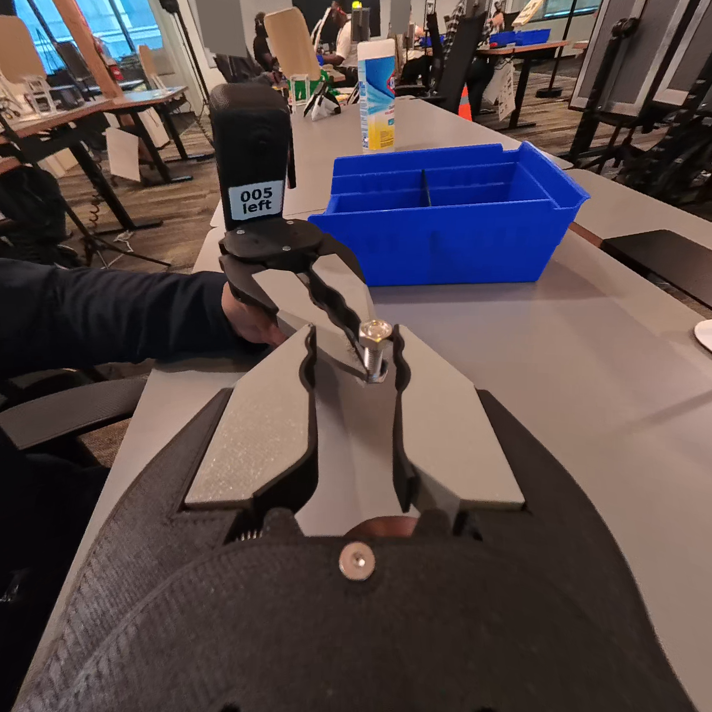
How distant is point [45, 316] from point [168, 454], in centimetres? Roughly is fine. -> 37 centimetres
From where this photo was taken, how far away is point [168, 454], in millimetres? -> 72 millimetres
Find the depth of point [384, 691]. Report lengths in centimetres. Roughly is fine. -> 4 centimetres
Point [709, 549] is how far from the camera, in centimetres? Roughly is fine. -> 18 centimetres
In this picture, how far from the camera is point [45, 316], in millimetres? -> 310 millimetres
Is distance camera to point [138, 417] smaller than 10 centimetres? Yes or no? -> no
